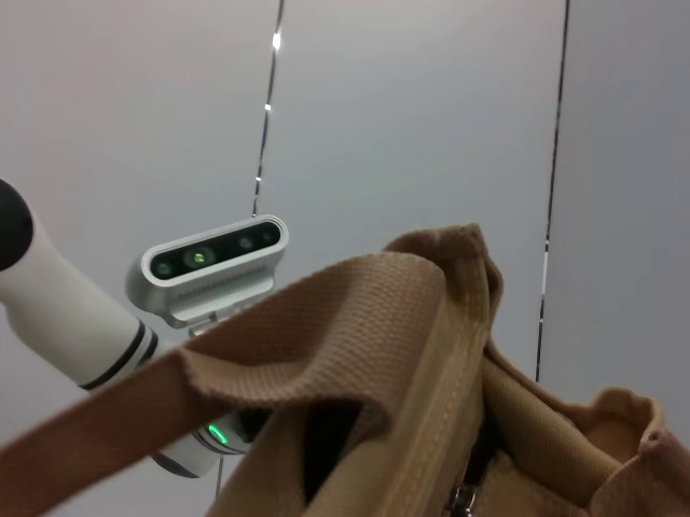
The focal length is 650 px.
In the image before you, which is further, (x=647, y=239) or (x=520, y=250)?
(x=520, y=250)

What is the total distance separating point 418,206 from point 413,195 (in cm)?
1.5

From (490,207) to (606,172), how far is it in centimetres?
14.4

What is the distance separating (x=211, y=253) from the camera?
1.126 feet

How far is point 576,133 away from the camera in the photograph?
0.849 metres

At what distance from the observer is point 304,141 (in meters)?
0.798

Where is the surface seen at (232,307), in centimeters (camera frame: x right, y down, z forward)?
(-6.5, 2.6, 35.5)

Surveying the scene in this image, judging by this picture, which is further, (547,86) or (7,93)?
(547,86)

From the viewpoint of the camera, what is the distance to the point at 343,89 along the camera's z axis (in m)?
0.819

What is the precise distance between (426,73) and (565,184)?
9.08 inches

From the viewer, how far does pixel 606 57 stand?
81.6 centimetres

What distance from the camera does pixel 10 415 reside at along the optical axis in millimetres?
689

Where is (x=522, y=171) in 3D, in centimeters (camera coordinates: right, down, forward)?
(22.4, -11.7, 86.3)

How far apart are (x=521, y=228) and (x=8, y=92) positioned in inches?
24.74

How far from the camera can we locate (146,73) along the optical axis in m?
0.765

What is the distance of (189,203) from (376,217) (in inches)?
8.86

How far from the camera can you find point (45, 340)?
0.410 meters

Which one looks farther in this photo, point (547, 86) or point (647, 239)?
point (547, 86)

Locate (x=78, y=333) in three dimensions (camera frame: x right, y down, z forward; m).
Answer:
(-0.173, 0.046, 0.415)

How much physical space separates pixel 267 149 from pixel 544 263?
384 mm

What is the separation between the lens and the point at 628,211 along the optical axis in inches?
28.82
